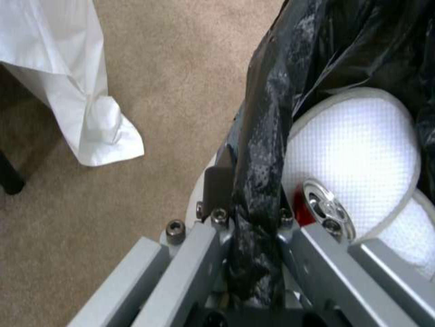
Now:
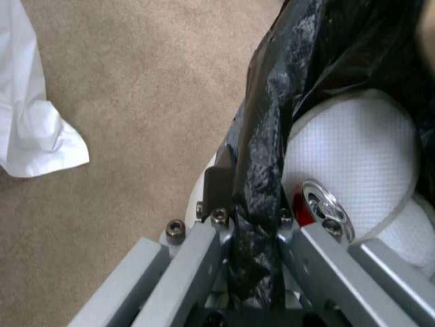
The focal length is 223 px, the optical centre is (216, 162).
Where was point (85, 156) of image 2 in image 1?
[141, 149]
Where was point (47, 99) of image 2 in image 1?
[109, 95]
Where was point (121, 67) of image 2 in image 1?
[171, 66]
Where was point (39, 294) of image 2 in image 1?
[102, 274]
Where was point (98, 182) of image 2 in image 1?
[152, 174]
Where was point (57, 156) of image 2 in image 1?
[117, 148]
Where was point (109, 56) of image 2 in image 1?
[161, 56]
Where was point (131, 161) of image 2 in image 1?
[181, 155]
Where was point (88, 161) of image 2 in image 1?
[143, 153]
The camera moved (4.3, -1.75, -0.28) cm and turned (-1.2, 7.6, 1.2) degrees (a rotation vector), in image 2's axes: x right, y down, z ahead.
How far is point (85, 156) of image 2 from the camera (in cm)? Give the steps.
Same point in image 1: (141, 149)
Lens distortion: small
With the camera's turn undone = (141, 149) rotated by (1.2, -7.6, -1.2) degrees = (106, 145)
Disparity in x = 106 − 85 = 21 px
Pixels from centre = 106 − 216 = -110 px
Depth = (focal length × move right − pixels from centre × move ahead) / disparity = (223 × 4.3 − (-110) × (-0.28)) / 21 = (958.9 − 30.8) / 21 = 928.1 / 21 = 44.2 cm
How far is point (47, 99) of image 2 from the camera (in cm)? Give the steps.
Same point in image 1: (109, 95)
Lens distortion: small, but non-square pixels can throw off triangulation
Depth by eye ≈ 45.9 cm
